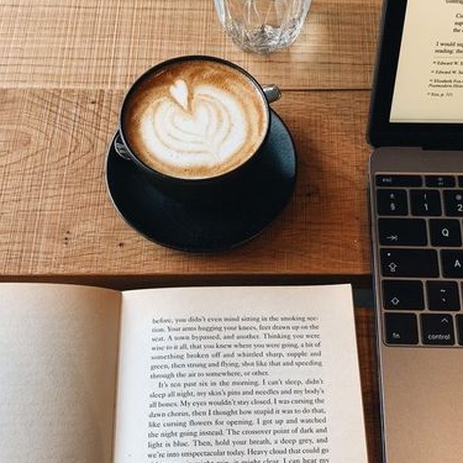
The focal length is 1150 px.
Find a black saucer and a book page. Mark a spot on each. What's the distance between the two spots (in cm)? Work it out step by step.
Black saucer: at (203, 211), depth ≈ 67.2 cm
Book page: at (241, 452), depth ≈ 61.5 cm
Offset across the image ≈ 13.1 cm
Depth offset = 67.2 - 61.5 = 5.7 cm
Total distance = √(offset across the image² + depth offset²) = √(13.1² + 5.7²) = 14.3 cm
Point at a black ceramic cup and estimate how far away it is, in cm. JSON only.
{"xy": [195, 125], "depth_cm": 65.7}
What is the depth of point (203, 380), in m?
0.634
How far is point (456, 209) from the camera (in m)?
0.666
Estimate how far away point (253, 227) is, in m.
0.667
